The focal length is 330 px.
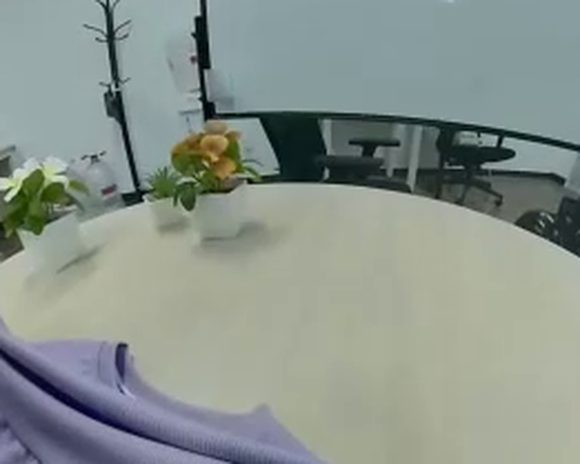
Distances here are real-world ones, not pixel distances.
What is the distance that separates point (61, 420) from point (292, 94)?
101.1cm

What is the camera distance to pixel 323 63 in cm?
95.8

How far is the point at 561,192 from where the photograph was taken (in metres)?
3.054

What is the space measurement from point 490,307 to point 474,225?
0.731ft

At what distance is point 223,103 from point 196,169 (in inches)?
30.47

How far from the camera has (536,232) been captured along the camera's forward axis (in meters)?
1.429

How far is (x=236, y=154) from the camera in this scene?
44.6 centimetres

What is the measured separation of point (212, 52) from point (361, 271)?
37.99 inches

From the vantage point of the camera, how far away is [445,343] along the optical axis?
25.4cm

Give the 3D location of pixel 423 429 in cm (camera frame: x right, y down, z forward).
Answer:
(8.5, 12.8, 18.1)

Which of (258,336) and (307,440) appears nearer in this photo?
(307,440)

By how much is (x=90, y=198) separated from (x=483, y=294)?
3.073m

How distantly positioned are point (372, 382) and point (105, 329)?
0.854 feet

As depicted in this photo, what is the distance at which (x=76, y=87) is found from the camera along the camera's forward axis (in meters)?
2.563

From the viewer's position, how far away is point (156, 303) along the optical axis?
0.346m

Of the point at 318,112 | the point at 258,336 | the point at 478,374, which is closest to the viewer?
the point at 478,374

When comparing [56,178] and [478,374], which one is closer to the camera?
[478,374]

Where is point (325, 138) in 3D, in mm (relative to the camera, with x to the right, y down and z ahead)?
(176, -491, 1787)

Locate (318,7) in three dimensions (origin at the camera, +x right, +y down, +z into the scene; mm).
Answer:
(58, -627, 896)

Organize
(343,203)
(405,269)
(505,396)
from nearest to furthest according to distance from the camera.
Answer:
(505,396)
(405,269)
(343,203)

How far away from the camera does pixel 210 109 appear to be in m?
1.127

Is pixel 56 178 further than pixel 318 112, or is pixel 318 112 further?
pixel 318 112

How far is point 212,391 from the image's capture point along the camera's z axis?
228 mm
